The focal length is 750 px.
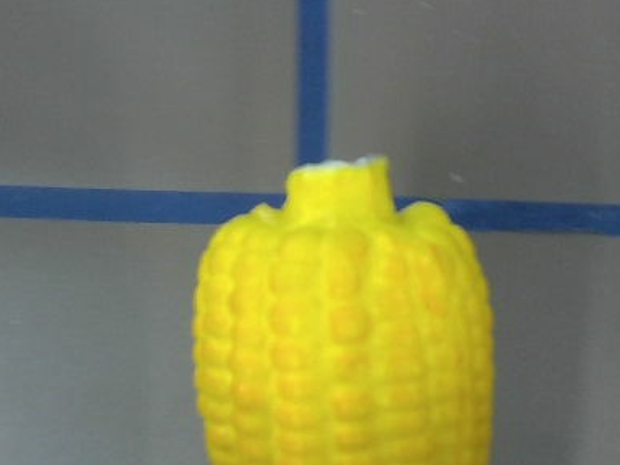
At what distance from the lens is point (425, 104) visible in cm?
22.8

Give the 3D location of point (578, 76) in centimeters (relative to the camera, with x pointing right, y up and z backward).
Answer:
(8.1, 4.7, -23.0)

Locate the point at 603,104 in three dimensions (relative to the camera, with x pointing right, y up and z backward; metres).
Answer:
(0.089, 0.039, -0.230)

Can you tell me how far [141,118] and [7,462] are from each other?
0.11 meters

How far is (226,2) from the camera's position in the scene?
22.6 centimetres

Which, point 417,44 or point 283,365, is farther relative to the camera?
point 417,44

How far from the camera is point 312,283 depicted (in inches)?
4.51

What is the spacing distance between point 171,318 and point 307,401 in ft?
0.40

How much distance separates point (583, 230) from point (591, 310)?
0.03 meters

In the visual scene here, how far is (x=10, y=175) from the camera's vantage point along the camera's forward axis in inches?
8.83

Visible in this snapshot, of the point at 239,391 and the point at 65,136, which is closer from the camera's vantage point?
the point at 239,391

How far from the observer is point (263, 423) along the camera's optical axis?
0.379 feet

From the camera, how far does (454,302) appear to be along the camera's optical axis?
4.72 inches

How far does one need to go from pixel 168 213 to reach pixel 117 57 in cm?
5.0

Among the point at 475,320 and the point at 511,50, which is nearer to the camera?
the point at 475,320

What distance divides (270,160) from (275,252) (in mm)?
111

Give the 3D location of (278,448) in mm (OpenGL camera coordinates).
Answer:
(-5, -33, -115)

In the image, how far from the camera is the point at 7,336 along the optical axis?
22.5 cm

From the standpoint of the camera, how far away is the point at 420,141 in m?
0.23

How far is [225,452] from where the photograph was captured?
12.3cm

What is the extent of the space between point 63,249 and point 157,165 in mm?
38
